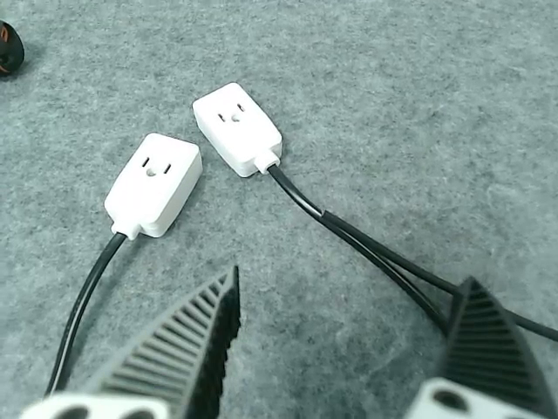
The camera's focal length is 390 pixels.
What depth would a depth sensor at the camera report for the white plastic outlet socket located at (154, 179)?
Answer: 18.7 cm
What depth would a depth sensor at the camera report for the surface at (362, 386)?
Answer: 17.4 cm
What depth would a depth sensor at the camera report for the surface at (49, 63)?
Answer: 24.4 cm
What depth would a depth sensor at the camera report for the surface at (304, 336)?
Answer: 18.1 cm
